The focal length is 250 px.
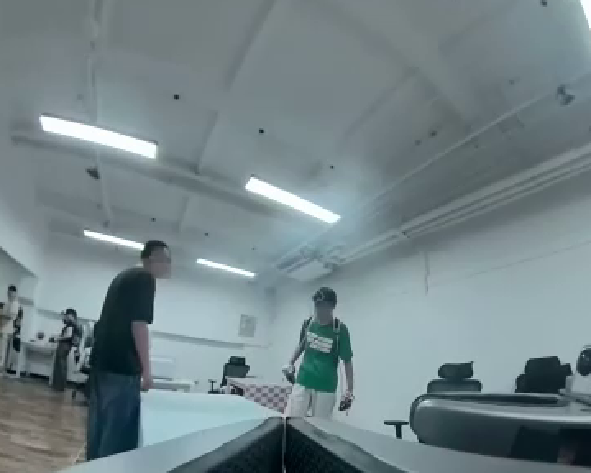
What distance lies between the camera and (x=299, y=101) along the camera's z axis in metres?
2.78

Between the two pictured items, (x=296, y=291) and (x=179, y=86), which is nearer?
(x=179, y=86)

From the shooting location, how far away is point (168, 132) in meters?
3.06

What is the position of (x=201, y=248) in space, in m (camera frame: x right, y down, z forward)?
(-1.977, 0.211, 5.029)

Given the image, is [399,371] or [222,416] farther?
[399,371]

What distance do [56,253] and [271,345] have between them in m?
5.63

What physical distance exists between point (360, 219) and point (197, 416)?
3.58m

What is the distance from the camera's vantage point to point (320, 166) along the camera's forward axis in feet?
11.87

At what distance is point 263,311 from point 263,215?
10.694 ft

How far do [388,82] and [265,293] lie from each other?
5491 millimetres

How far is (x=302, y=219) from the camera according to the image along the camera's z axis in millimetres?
4361

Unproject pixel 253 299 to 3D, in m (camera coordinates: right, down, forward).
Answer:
(-1.115, 1.656, 6.350)

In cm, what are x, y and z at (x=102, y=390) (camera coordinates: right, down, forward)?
(-107.9, 79.3, 96.6)

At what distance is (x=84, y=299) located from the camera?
4174 millimetres

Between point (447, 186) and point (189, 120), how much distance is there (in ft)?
11.61

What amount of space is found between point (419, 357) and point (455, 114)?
303.7cm

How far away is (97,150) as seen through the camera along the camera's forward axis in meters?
2.55

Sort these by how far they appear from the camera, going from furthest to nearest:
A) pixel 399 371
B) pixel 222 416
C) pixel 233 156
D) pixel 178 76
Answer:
pixel 233 156 → pixel 399 371 → pixel 178 76 → pixel 222 416

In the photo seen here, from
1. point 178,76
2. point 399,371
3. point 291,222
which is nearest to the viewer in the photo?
point 178,76

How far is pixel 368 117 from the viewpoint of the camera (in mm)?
2916

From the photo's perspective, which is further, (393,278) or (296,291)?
(296,291)

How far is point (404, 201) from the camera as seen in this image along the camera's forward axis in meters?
3.73

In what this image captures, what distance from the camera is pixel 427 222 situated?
2905mm
